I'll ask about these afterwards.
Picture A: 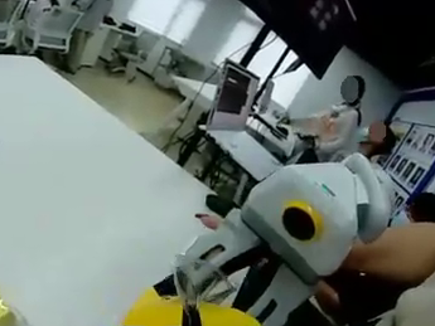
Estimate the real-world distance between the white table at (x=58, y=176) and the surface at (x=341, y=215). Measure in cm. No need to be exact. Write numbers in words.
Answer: Fifty-one centimetres.
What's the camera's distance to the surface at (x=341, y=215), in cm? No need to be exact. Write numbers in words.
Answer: Fourteen centimetres.
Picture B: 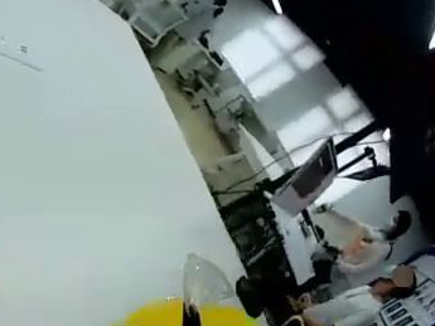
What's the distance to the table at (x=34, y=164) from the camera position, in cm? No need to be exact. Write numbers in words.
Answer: Twenty-four centimetres.
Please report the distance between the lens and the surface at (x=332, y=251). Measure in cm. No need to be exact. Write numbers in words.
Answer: One hundred ninety-five centimetres.
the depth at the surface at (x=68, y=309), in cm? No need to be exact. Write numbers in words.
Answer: Nineteen centimetres.
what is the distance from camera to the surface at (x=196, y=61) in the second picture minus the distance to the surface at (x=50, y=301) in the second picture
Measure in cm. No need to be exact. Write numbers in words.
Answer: Four hundred thirty centimetres.
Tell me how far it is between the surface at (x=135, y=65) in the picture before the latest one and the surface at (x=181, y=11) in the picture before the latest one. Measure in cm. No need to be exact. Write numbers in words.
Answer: One hundred forty-eight centimetres.
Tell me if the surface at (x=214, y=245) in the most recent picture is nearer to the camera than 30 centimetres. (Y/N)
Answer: N.
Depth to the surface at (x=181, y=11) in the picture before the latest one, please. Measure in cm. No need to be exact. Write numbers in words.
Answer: Four hundred fifty-nine centimetres.
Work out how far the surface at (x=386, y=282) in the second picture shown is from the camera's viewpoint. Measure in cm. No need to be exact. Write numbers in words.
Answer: One hundred twenty-eight centimetres.
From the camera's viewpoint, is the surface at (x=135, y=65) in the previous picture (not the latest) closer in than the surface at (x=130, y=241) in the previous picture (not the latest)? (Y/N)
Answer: N.
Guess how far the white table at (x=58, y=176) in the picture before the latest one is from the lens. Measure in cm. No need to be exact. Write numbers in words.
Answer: Forty-seven centimetres.
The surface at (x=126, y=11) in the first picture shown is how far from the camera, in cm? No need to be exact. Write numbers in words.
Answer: Four hundred seventy-one centimetres.
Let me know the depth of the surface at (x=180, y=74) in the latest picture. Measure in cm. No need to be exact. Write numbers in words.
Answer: Four hundred sixty centimetres.
